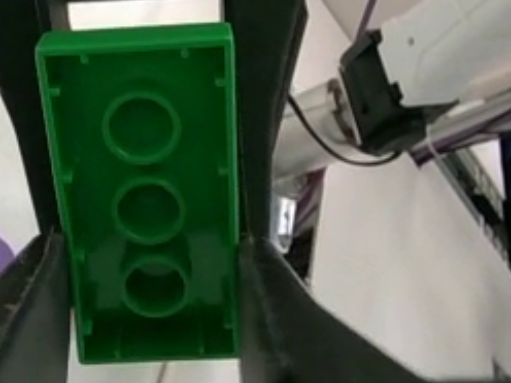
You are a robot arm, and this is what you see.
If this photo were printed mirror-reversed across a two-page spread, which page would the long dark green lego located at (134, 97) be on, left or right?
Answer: right
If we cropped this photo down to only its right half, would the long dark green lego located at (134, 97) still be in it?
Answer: no
